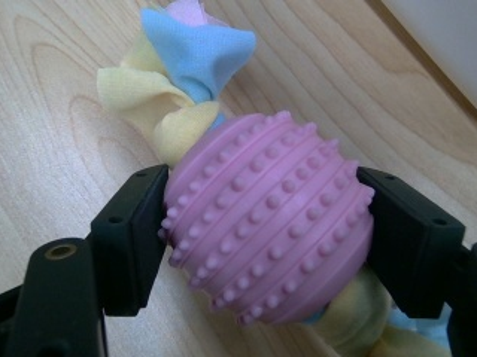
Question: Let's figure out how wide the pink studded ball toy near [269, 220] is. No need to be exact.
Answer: 5 cm

